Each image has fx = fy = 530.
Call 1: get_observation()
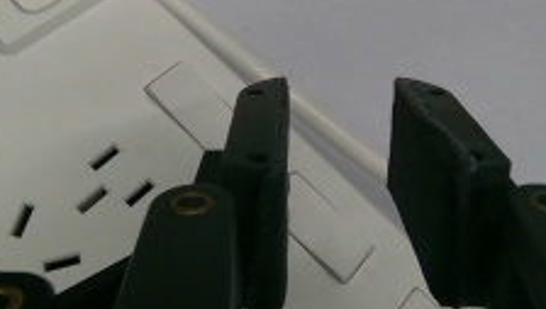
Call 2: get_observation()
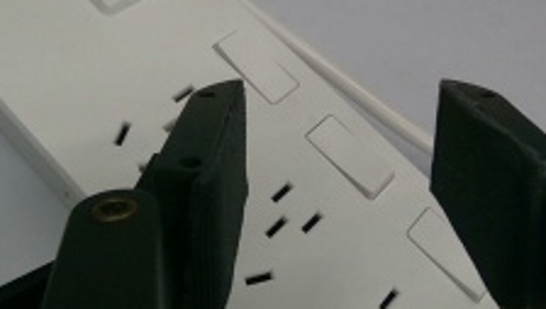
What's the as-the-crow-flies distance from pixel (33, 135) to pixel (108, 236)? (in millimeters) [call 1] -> approximately 33 mm
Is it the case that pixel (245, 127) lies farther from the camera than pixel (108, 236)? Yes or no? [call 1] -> no
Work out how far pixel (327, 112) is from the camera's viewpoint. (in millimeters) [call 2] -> approximately 179 mm
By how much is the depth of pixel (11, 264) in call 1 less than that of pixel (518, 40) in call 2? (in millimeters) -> 129 mm
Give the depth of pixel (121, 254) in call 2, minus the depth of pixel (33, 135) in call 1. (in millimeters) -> -68 mm
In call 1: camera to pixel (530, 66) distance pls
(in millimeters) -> approximately 208 mm
